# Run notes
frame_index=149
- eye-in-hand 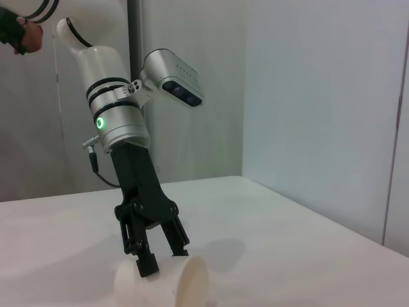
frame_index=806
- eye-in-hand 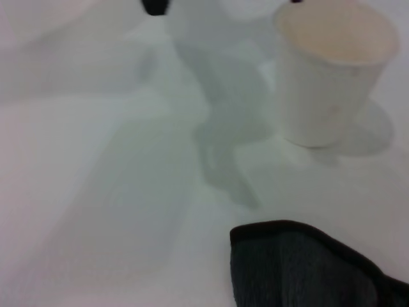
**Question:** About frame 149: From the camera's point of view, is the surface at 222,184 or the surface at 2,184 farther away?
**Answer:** surface at 2,184

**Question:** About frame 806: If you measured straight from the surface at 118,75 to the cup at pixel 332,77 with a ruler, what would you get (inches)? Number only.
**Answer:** 7.4

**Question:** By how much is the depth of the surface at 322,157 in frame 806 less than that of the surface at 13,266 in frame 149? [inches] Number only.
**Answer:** 9.2

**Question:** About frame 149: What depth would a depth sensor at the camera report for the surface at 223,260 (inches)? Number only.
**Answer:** 21.5

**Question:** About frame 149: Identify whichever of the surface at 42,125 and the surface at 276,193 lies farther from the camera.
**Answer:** surface at 42,125

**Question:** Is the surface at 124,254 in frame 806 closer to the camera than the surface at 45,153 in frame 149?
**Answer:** yes

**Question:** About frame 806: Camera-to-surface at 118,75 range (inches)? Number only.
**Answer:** 13.2

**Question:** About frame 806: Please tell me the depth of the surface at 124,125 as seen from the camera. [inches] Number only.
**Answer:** 11.8

